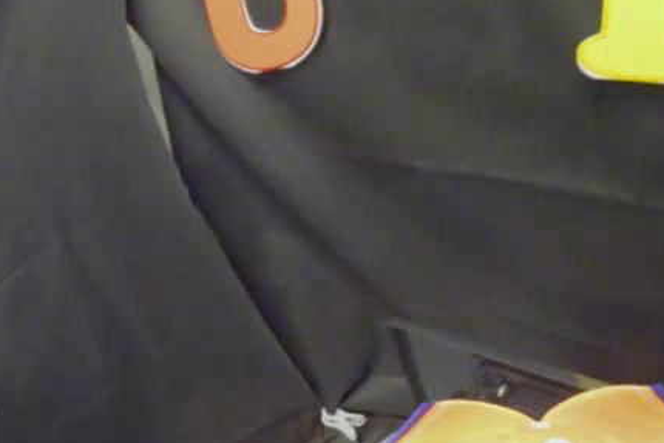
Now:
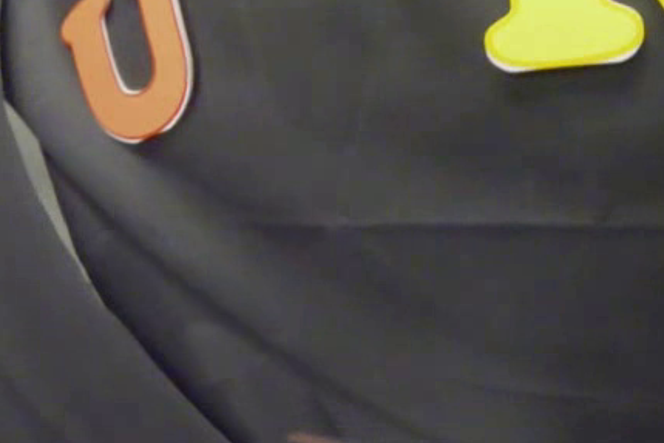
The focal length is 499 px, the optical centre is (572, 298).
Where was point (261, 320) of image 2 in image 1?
[336, 238]
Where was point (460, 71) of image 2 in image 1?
[552, 67]
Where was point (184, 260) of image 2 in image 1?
[275, 177]
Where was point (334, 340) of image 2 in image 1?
[398, 264]
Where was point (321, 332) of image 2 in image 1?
[388, 256]
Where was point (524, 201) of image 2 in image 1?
[584, 176]
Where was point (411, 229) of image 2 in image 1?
[488, 182]
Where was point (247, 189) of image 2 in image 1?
[352, 127]
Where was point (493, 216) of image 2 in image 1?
[557, 184]
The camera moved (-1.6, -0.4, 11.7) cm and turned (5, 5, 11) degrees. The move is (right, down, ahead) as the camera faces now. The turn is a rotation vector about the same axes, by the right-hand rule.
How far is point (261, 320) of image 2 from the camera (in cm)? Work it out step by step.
Same point in image 1: (336, 238)
Lens distortion: too large to triangulate
Depth by eye ≈ 70.4 cm
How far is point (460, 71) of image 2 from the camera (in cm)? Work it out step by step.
Same point in image 1: (552, 67)
Lens distortion: too large to triangulate
Depth by eye ≈ 36.3 cm
